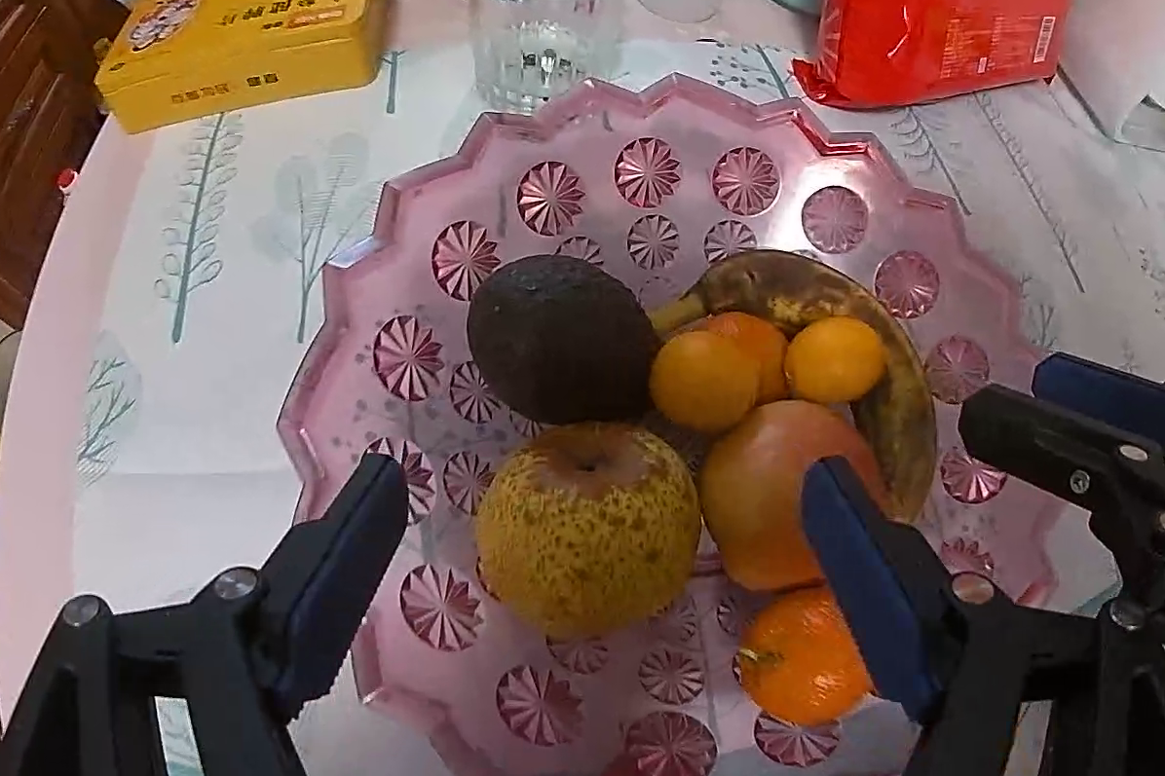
> To crop away whatever lies beyond the avocado, on the side opposite the apple, which edge of the image would you trim, right or left?
left
> If the goal is to get the yellow tin seen at (249, 32) farther from the photo's vertical midline, should I tap its right or left side?
right
> Right or left: which direction should I push the yellow tin seen at (249, 32) to close its gap with the photo's centre line?
right
> With the camera turning leftward, would whatever is at the centre of the current view leave the shot later or earlier than the apple?
later
> After a horizontal flip of the picture, would the spotted pear sit further to the left or right than the brown banana?
right
> With y measured upward from the image's bottom edge, is the y of the spotted pear greater than the y of the avocado?
no
